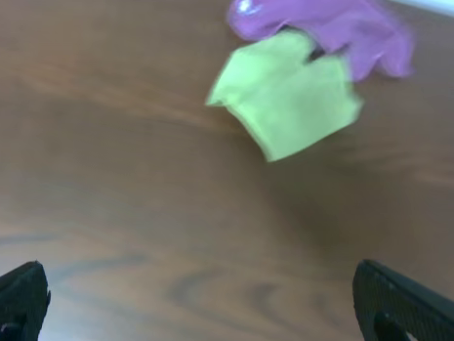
Looking down from my wrist, is the cloth at x=292, y=101 off to my left? No.
How far should the end effector advance along its axis to be level with the cloth at x=292, y=101? 0.345 meters.
